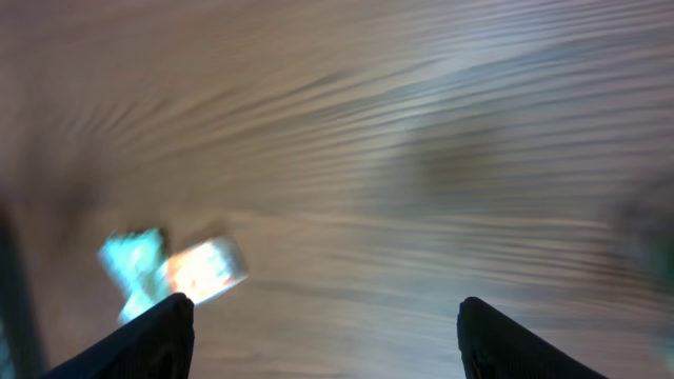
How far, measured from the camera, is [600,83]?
0.217 meters

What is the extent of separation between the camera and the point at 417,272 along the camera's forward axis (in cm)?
28.7

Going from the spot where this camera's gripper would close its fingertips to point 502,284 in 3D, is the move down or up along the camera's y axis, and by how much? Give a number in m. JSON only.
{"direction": "down", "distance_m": 0.040}

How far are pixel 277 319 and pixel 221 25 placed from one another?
0.289m

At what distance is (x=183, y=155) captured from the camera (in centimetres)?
35.2

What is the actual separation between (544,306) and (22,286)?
2.192 feet

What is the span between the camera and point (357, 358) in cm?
32.6

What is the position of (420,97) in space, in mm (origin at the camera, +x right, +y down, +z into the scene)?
(65, -69, 257)

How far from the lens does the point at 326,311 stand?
0.328m

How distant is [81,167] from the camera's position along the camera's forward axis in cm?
41.4

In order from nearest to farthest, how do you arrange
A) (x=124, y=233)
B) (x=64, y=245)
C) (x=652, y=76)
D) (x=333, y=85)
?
(x=652, y=76)
(x=333, y=85)
(x=124, y=233)
(x=64, y=245)

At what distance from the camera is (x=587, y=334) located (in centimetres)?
24.9

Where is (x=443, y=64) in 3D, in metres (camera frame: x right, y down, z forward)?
(0.080, -0.090, 0.247)

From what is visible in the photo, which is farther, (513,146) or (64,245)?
(64,245)

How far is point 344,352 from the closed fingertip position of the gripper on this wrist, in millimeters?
267

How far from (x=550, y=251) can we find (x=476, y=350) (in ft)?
0.663

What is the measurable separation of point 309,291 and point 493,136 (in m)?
0.213

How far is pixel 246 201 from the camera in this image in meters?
0.335

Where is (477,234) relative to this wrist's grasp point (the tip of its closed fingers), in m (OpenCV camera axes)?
(0.111, 0.001, 0.168)

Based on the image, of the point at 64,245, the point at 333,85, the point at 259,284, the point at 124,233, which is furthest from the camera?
the point at 64,245

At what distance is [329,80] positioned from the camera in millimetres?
280

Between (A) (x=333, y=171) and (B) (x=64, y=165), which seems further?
(B) (x=64, y=165)

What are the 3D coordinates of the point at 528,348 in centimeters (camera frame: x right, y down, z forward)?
(3.8, 3.2, 6.7)

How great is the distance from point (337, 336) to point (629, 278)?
0.236m

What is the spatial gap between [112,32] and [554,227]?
44.8cm

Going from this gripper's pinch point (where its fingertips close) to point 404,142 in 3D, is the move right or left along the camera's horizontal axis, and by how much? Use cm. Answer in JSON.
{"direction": "right", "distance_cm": 5.6}
